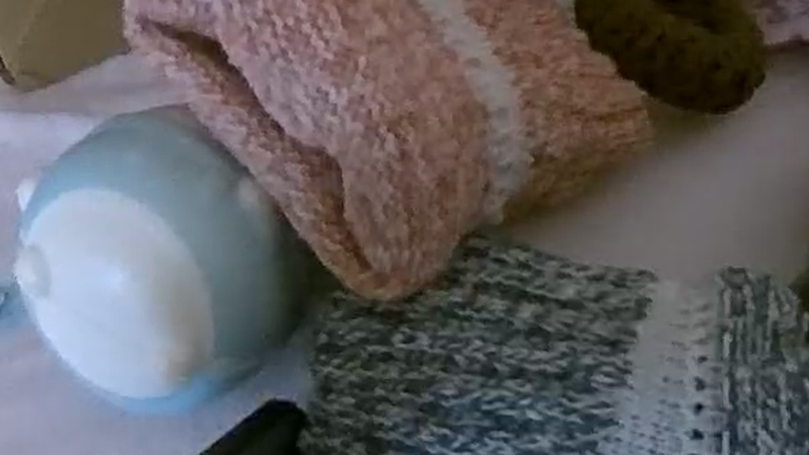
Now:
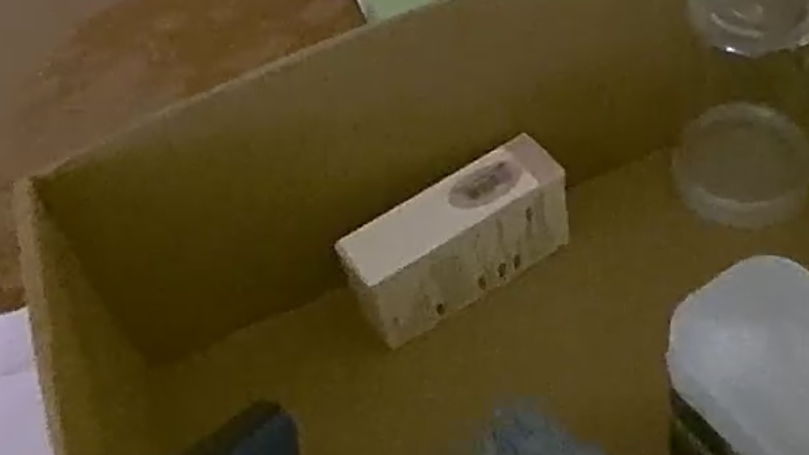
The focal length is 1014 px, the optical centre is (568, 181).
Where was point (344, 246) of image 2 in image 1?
out of view
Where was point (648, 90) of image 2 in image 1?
out of view
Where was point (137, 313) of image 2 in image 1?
out of view
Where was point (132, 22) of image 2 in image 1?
out of view
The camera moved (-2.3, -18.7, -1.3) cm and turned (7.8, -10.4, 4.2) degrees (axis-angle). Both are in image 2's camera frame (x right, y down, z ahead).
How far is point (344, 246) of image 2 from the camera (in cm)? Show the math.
Match in image 1: out of view, so can't triangulate
Depth: about 32.7 cm
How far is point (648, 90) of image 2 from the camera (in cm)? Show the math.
Match in image 1: out of view, so can't triangulate
Depth: about 37.3 cm
